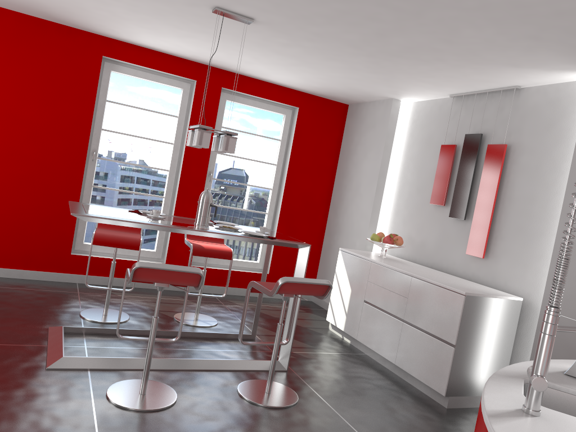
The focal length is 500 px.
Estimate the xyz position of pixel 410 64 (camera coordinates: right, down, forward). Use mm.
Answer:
(1031, -1273, 4204)

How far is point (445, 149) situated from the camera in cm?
493

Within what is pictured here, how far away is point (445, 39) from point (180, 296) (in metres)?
3.75

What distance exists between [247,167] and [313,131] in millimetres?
962

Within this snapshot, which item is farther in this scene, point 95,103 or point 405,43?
point 95,103

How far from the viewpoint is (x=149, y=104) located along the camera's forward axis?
218 inches

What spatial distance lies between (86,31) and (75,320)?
2.92 metres

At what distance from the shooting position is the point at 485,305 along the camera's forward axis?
3730 millimetres

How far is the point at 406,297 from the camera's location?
13.8 ft

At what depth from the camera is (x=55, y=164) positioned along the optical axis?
16.8ft

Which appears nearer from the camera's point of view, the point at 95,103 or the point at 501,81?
the point at 501,81

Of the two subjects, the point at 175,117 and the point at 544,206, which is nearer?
the point at 544,206

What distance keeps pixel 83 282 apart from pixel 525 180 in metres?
4.44

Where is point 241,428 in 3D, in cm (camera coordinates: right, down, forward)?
(-26, 121, 284)

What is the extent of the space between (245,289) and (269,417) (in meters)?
3.14

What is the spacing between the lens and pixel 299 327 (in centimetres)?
517

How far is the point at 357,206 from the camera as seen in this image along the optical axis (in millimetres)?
5922

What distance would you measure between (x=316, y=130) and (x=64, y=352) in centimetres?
398

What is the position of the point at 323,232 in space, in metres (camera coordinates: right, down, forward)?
(0.47, 0.22, 6.51)

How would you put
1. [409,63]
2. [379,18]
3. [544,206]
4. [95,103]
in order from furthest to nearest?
[95,103] → [409,63] → [544,206] → [379,18]

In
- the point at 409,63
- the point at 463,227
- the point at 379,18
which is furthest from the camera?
the point at 463,227

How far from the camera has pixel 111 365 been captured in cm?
332

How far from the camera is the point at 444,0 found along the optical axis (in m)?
2.84
